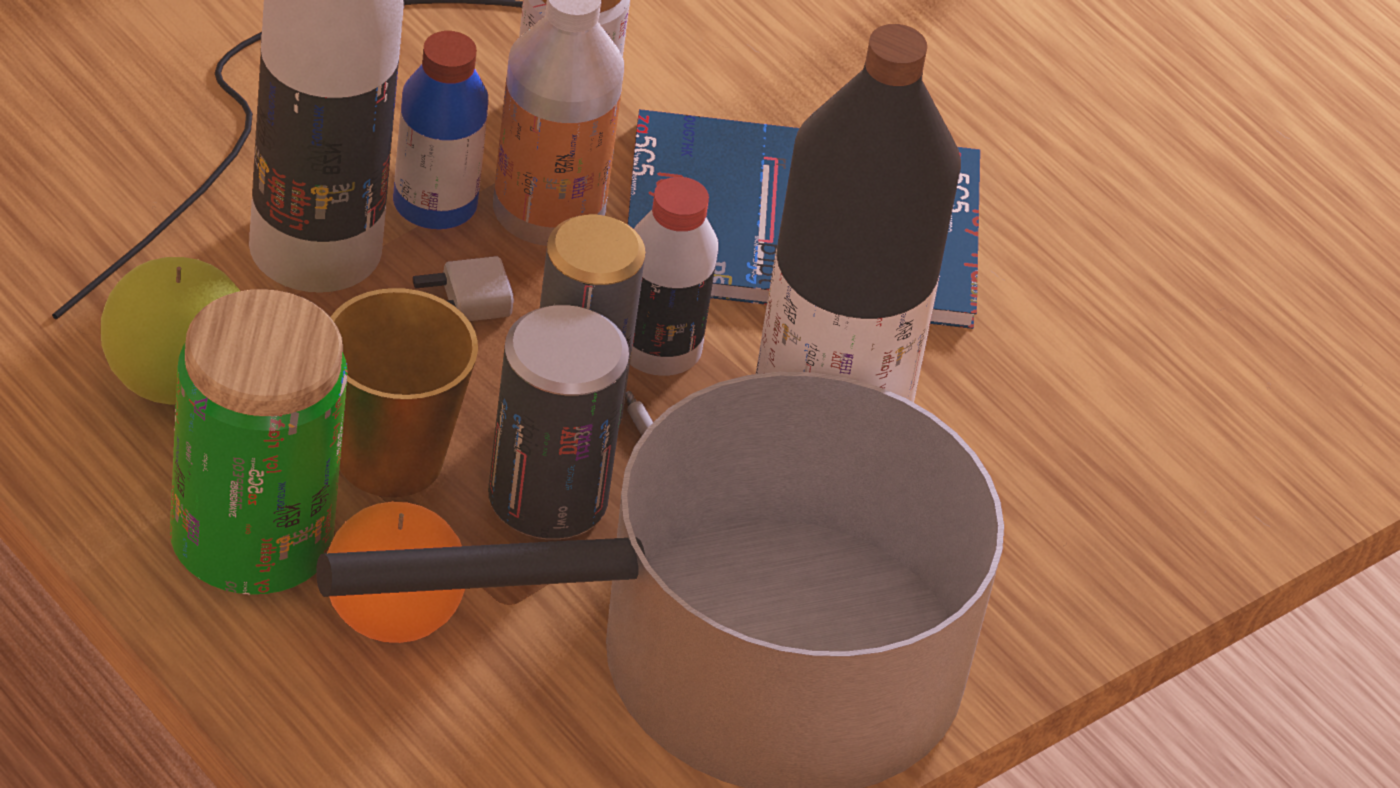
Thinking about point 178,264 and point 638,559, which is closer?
point 638,559

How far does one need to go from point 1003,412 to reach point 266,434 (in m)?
0.468

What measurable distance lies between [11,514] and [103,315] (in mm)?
124

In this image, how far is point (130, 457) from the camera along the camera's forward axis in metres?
2.681

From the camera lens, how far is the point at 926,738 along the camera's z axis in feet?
8.465

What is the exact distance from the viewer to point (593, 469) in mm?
2637

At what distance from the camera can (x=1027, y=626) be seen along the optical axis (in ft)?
8.748

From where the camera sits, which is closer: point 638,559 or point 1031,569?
point 638,559

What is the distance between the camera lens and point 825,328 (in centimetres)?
260.5

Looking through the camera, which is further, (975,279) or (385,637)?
(975,279)

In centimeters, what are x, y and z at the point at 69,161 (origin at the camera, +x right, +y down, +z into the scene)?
(-36.4, -13.4, 283.6)

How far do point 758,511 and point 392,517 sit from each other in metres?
0.222

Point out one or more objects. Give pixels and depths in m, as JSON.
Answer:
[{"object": "charger", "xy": [473, 287], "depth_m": 2.774}]

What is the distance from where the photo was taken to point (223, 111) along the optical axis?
2.879m

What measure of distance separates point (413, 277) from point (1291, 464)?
0.507 m

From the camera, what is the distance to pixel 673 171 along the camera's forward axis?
2866 millimetres

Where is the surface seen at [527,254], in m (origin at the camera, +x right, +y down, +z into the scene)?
(-0.099, -0.080, 2.823)

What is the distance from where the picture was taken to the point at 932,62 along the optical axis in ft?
9.768
